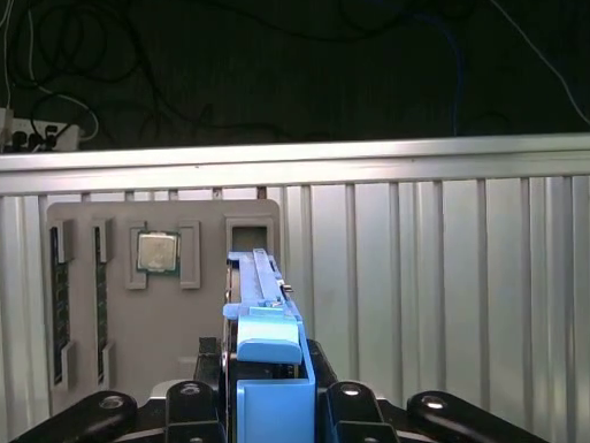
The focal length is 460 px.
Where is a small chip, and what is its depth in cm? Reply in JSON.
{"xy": [158, 257], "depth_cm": 39.3}
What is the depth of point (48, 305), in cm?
38.0
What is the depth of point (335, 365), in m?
0.415
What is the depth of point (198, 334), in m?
0.407
